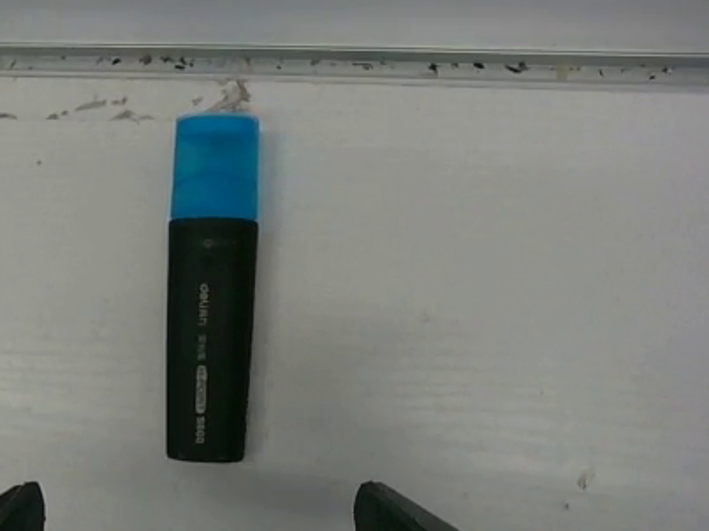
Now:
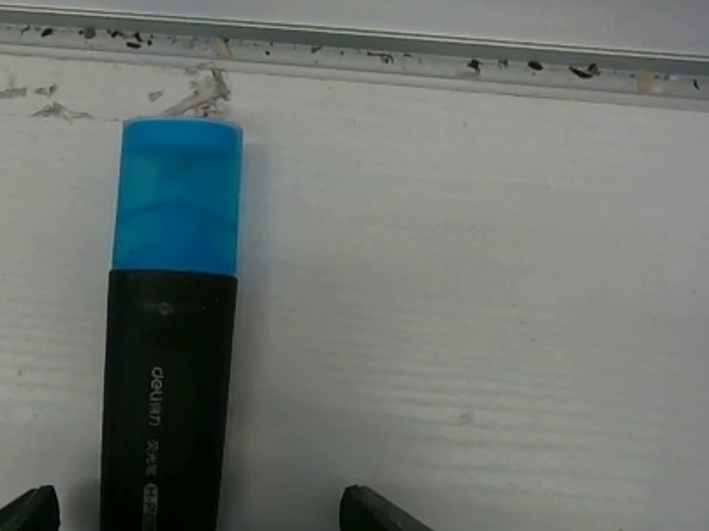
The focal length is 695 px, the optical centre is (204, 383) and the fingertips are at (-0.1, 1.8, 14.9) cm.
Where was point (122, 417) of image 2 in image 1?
[180, 321]
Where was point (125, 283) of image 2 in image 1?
[180, 228]
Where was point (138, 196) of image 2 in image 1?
[187, 168]
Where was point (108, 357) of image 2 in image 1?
[169, 283]
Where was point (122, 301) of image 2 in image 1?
[178, 240]
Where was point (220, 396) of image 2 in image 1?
[249, 305]
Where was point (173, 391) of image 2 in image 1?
[215, 300]
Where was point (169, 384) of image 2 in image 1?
[213, 295]
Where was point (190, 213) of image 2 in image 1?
[224, 178]
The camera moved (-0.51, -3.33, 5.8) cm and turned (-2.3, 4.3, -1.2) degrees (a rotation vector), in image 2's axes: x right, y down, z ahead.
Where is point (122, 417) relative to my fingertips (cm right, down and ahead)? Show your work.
In image 1: (180, 321)
Lens distortion: small
With the camera's turn undone = (180, 321) rotated by (2.3, -4.3, 1.2) degrees = (129, 291)
Shift in y = 291 - 417 = -126 px
Pixels from centre = 291 - 383 = -92 px
Depth = (focal length * move down - pixels from centre * move ahead) / shift = (695 * (-3.33) - (-92) * 5.8) / (-126) = (-2314.35 - (-533.6)) / (-126) = -1780.75 / (-126) = 14.1 cm
Right of the camera = (x - centre x) * depth / focal length = (122 - 204) * 14.1 / 695 = -1.7 cm
Down from the camera = (y - centre y) * depth / focal length = (417 - 383) * 14.1 / 695 = 0.7 cm
Offset = (right, down, depth) - fingertips = (-1.7, 0.7, 14.1) - (-0.1, 1.8, 14.9) = (-1.6, -1.1, -0.8) cm
Would closing now pinch that exact spot? maybe
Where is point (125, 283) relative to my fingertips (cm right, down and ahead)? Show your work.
In image 1: (180, 228)
Lens distortion: small
With the camera's turn undone = (180, 228) rotated by (2.3, -4.3, 1.2) degrees = (131, 196)
Shift in y = 196 - 283 = -87 px
Pixels from centre = 196 - 383 = -187 px
Depth = (focal length * move down - pixels from centre * move ahead) / shift = (695 * (-3.33) - (-187) * 5.8) / (-87) = (-2314.35 - (-1084.6)) / (-87) = -1229.75 / (-87) = 14.1 cm
Right of the camera = (x - centre x) * depth / focal length = (125 - 204) * 14.1 / 695 = -1.6 cm
Down from the camera = (y - centre y) * depth / focal length = (283 - 383) * 14.1 / 695 = -2.0 cm
Offset = (right, down, depth) - fingertips = (-1.6, -2.0, 14.1) - (-0.1, 1.8, 14.9) = (-1.5, -3.8, -0.8) cm
Would closing now pinch that exact spot? no
